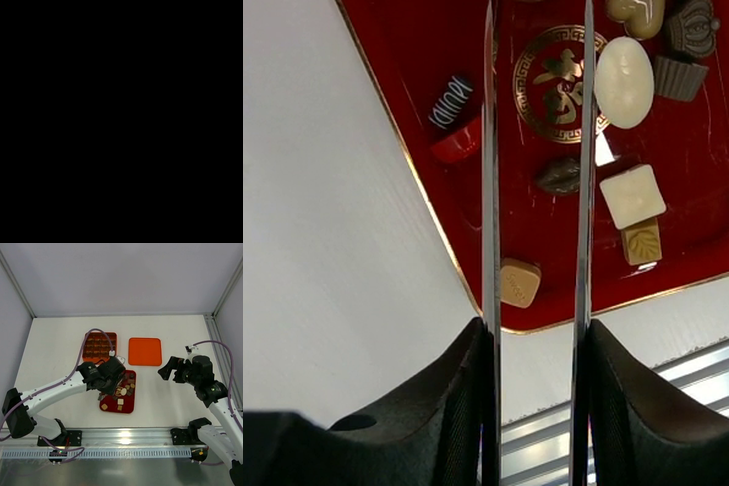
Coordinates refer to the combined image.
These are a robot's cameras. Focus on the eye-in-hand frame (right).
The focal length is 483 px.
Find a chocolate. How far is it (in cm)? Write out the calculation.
Pixel: (625, 81)
Opposite edges: (624, 37), (624, 128)
Span in pixels = 128 − 37 = 91 px
Real span ≈ 4.0 cm
Depth = focal length × real span ÷ span in pixels = 483 × 4.0 ÷ 91 = 21.2 cm
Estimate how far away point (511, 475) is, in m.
0.351
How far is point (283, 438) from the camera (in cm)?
3.4
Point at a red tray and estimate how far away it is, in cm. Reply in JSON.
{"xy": [710, 229], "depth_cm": 26.9}
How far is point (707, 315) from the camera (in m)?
0.295
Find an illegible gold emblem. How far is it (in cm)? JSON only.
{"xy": [540, 81], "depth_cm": 23.6}
